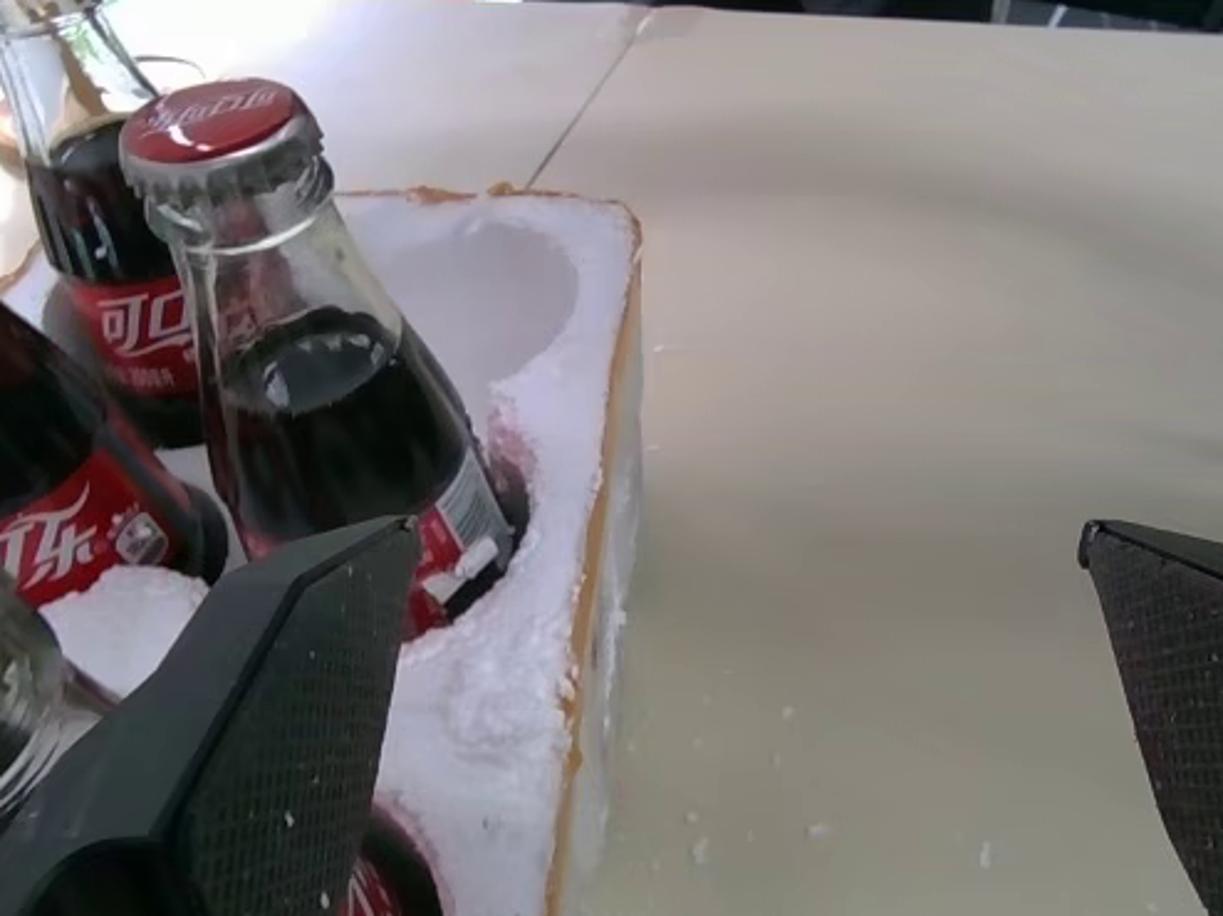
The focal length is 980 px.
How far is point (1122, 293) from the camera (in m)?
0.394
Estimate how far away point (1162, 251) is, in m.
0.414
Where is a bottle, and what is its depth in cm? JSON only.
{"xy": [335, 417], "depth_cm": 16.8}
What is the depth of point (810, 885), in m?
0.235
